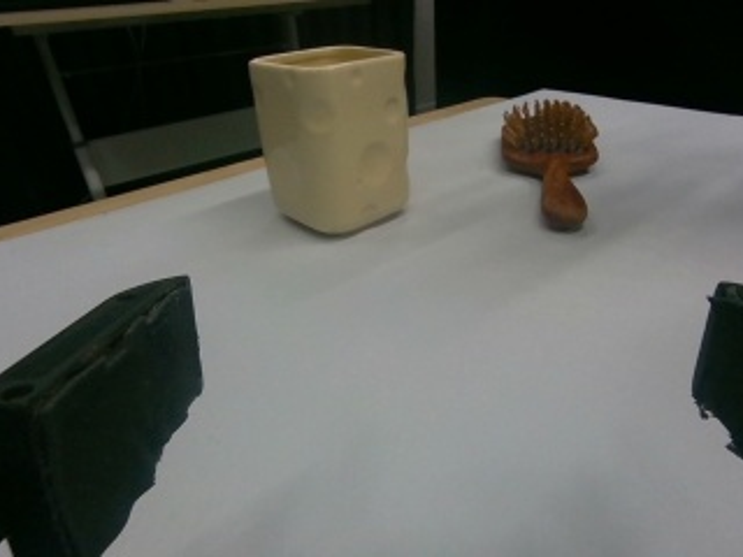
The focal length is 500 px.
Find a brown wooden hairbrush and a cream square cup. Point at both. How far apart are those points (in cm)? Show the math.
Brown wooden hairbrush: at (549, 135), depth ≈ 44.5 cm
Cream square cup: at (328, 89), depth ≈ 29.1 cm
Gap across the image ≈ 17.5 cm
Depth gap = 44.5 - 29.1 = 15.4 cm
Distance = sqrt(gap across the image^2 + depth gap^2) = sqrt(17.5^2 + 15.4^2) = 23.3 cm
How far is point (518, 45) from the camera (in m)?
1.362
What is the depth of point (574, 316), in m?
0.257
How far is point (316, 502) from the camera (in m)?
0.172
